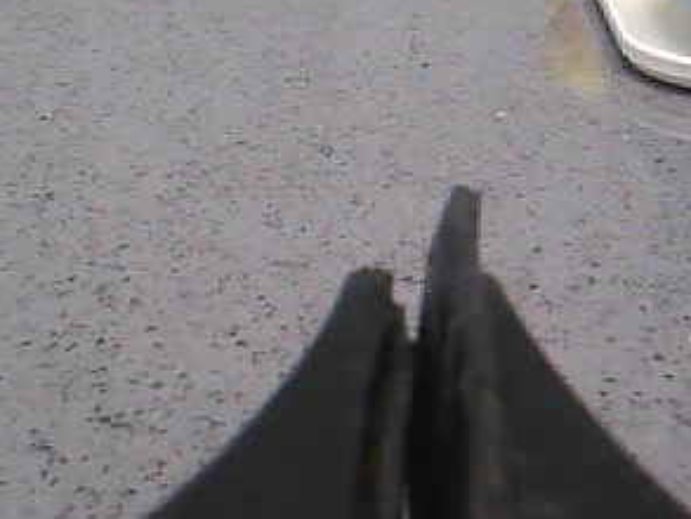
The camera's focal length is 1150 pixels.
the spot at [616, 97] camera distance - 0.42m
est. distance the spot at [420, 352] to the spot at [406, 102] - 0.30m
closer one (the spot at [583, 10], the spot at [208, 204]) - the spot at [208, 204]
the spot at [420, 352] compared to the spot at [295, 187], nearer - the spot at [420, 352]
